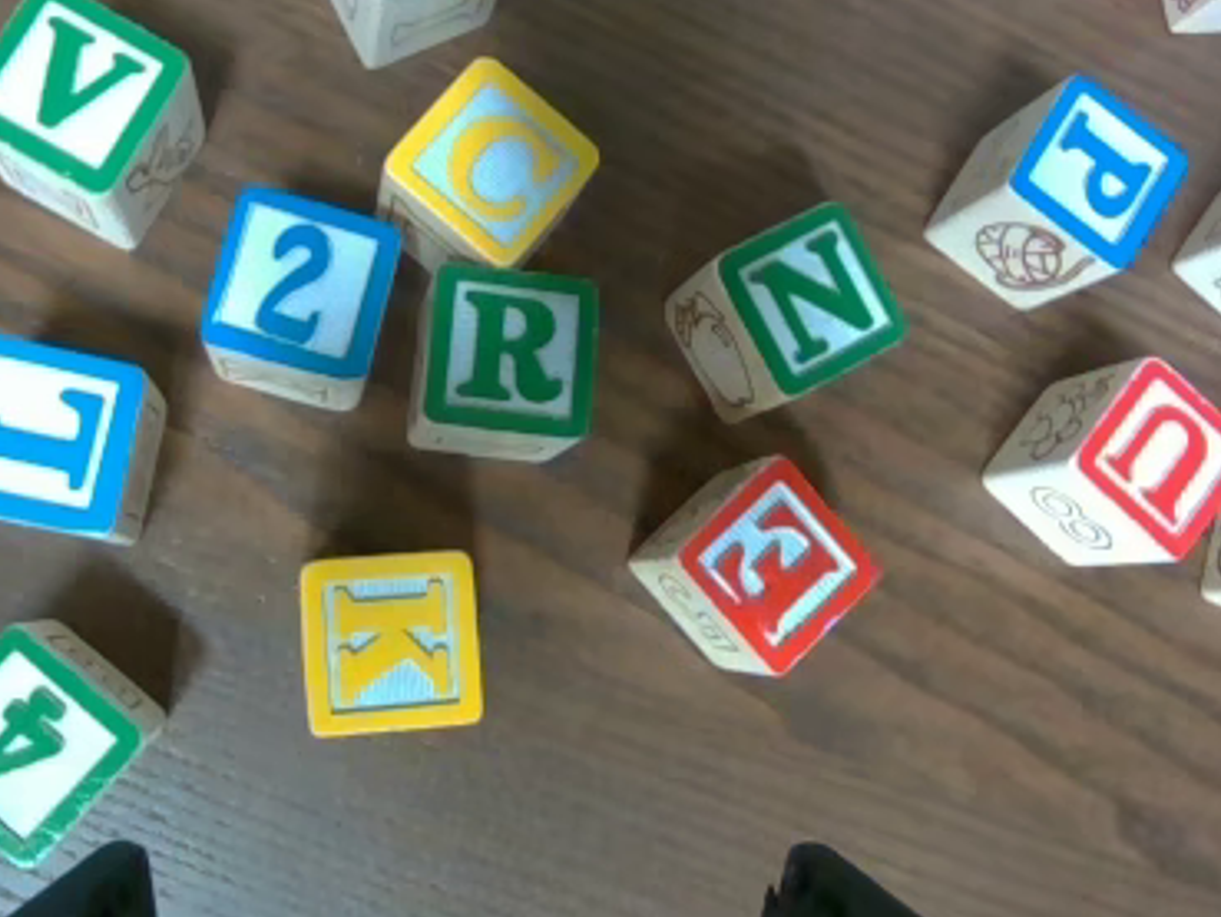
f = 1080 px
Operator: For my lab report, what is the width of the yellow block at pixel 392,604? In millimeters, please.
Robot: 30 millimeters
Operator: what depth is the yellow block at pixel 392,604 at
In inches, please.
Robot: 7 inches
